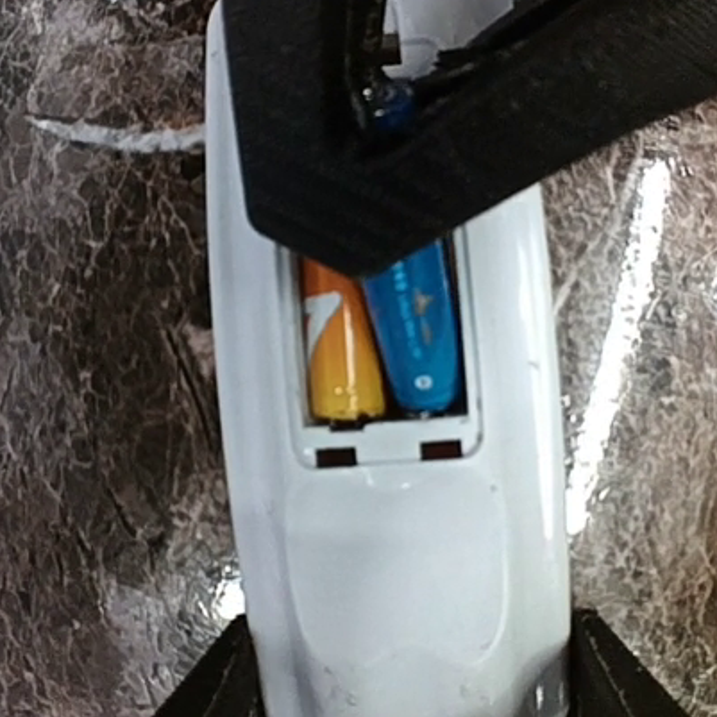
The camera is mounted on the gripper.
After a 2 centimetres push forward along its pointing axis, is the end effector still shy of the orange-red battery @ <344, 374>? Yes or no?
no
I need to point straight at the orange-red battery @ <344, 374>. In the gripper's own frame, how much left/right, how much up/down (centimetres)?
1.0 centimetres left, 4.8 centimetres up
